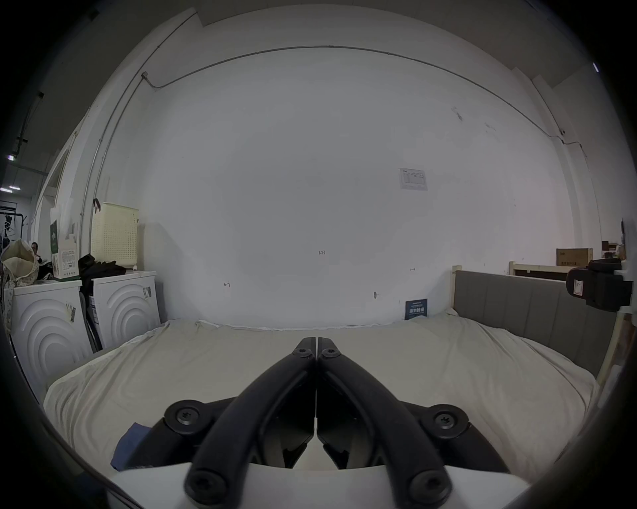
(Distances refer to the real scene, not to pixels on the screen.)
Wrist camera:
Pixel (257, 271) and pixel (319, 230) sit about 0.476 m from each other.
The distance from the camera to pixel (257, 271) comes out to 1.174 m.
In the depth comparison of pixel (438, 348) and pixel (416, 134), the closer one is pixel (438, 348).
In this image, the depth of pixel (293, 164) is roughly 1.170 m.
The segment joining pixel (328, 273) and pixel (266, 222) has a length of 0.513 m.
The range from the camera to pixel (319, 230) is 1.174 m.
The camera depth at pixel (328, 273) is 1.173 m.
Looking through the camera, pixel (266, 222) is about 1.173 m away.
